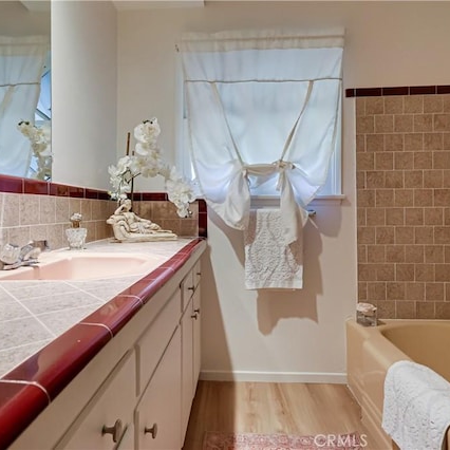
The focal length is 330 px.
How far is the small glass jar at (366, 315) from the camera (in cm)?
181.9
